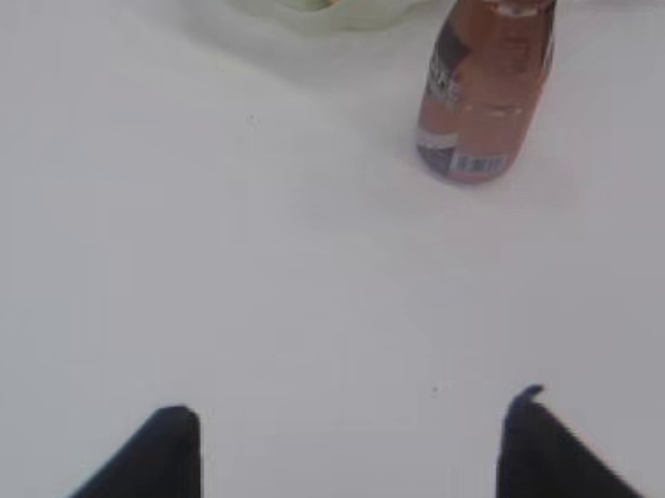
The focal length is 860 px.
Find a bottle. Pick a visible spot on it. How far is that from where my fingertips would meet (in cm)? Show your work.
Where the fingertips would meet: pixel (350, 466), depth ≈ 12.0 cm
Bottle: pixel (488, 69), depth ≈ 40.2 cm
Forward = object depth - fingertip depth = 40.2 - 12.0 = 28.2 cm
Right of the fingertips ≈ 6.9 cm
Down from the fingertips ≈ -11.0 cm
Distance = √(forward² + right² + down²) = √(28.2² + 6.9² + (-11.0)²) = 31.0 cm
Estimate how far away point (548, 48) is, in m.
0.40
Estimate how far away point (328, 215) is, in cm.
44.2
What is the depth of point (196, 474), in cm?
11.4
